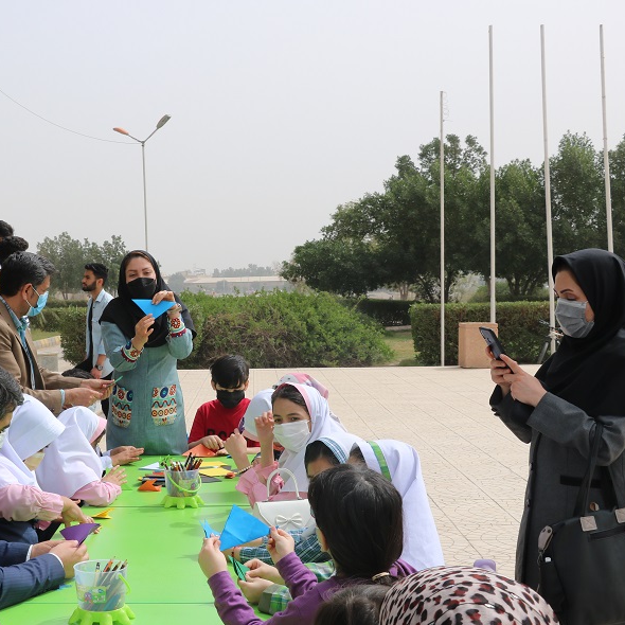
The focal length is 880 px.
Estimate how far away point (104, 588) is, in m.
2.30
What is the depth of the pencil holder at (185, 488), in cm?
360.7
